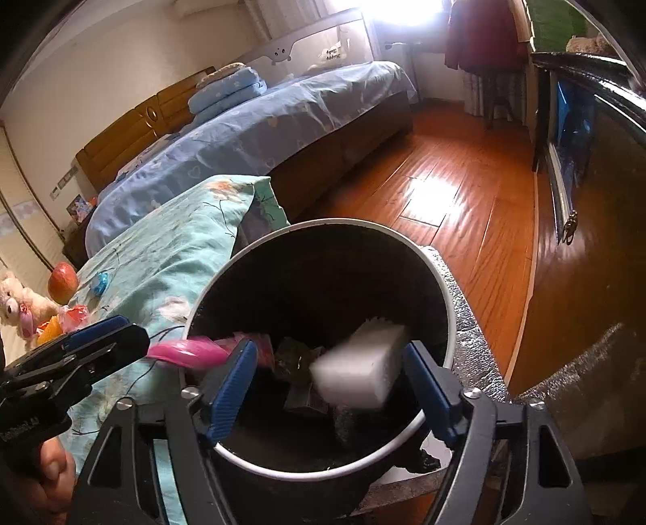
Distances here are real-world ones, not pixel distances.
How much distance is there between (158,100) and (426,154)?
100.90 inches

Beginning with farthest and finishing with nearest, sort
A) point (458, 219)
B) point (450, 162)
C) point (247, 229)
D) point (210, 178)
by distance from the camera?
point (450, 162) > point (458, 219) > point (247, 229) > point (210, 178)

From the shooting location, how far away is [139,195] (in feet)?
1.58

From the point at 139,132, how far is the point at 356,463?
2.81m

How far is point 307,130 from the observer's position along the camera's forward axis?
78.5 cm

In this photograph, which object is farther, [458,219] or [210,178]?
[458,219]

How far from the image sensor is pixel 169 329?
0.552ft

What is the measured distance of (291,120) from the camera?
0.72 meters

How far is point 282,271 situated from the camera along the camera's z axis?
240mm

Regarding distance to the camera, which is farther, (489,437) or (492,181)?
(492,181)

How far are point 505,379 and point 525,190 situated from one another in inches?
34.48

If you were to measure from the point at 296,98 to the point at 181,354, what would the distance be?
35.96 inches

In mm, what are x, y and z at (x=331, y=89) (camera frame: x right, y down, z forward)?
(14, -767, 808)

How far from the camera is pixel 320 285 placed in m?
0.25

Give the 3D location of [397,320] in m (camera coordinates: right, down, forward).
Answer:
(0.066, 0.041, 0.228)

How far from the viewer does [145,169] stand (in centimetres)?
51.7

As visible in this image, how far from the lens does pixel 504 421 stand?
2.23 inches
